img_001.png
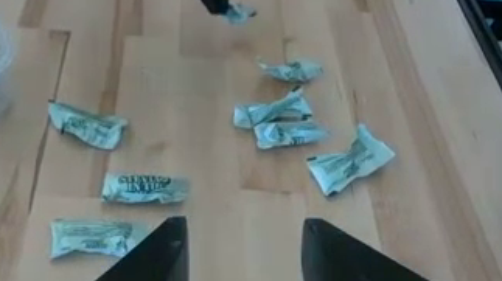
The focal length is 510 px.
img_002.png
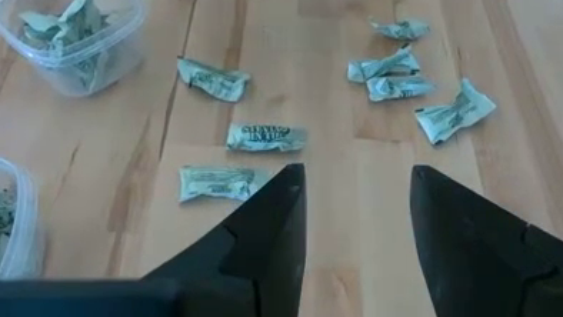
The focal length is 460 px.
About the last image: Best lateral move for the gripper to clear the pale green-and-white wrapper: left.
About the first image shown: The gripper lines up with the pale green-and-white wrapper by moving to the right.
